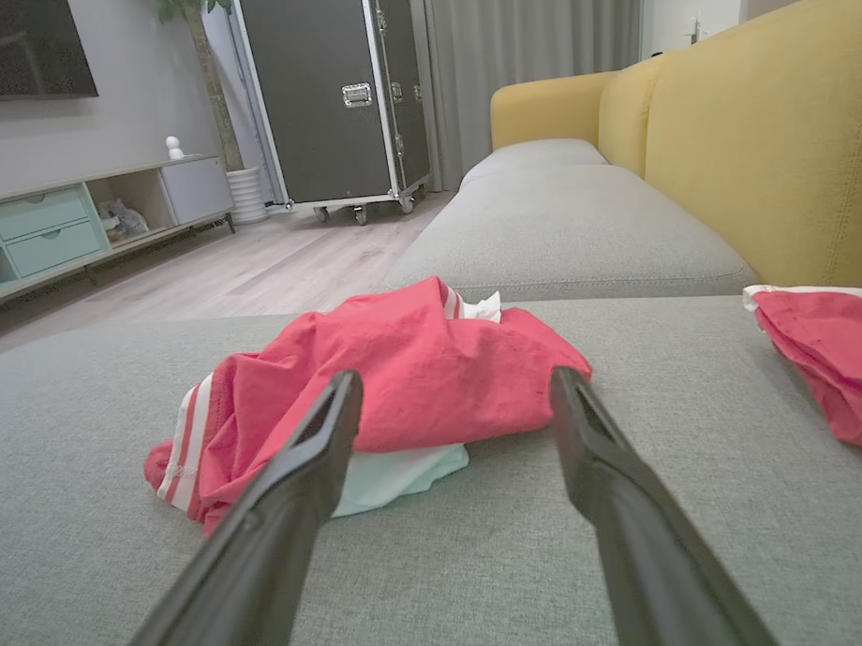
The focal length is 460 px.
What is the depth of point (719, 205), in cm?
80.9
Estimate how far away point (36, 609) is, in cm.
20.8
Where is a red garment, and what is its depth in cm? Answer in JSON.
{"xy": [454, 373], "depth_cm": 22.9}
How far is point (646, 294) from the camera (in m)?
0.61
